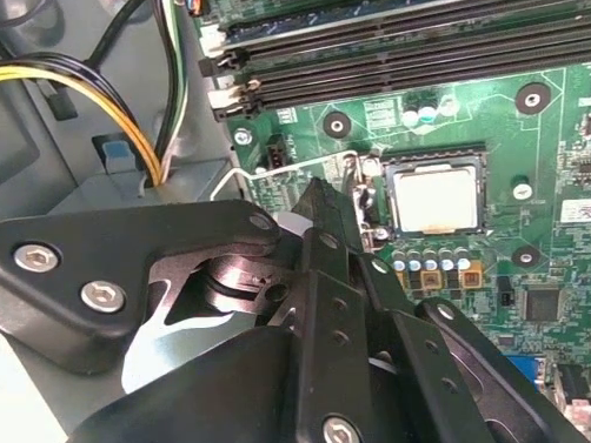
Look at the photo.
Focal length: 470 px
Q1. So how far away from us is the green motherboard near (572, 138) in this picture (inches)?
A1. It's roughly 7.2 inches from the lens.

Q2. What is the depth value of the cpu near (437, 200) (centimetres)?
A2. Maybe 20.4 centimetres.

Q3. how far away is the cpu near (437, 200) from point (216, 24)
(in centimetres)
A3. That's roughly 11.8 centimetres.

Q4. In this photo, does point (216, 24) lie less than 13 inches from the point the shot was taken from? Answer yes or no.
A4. Yes.

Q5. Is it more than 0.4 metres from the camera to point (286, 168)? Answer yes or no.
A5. No.

